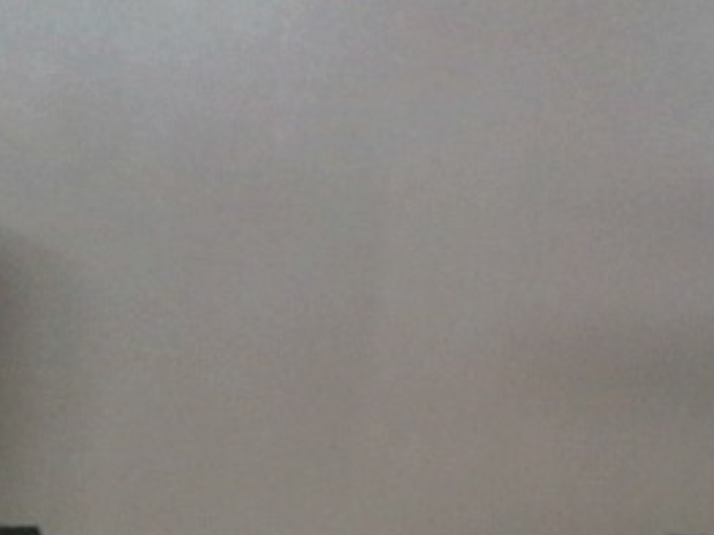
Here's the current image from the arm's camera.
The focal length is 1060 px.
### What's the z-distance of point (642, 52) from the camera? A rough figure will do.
Roughly 59 centimetres from the viewpoint.

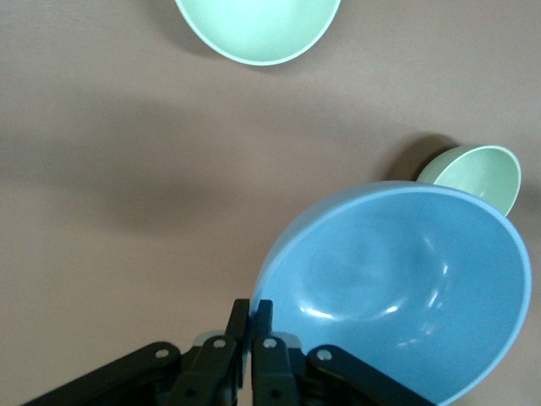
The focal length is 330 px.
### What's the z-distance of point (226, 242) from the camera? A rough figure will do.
Roughly 39 centimetres from the viewpoint.

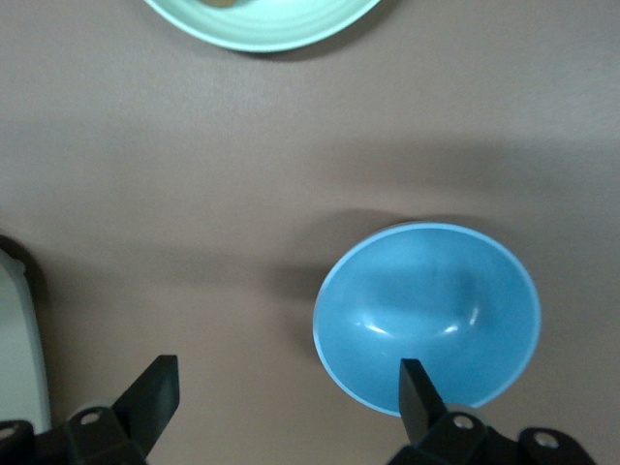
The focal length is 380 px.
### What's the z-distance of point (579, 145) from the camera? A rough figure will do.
Roughly 24 centimetres from the viewpoint.

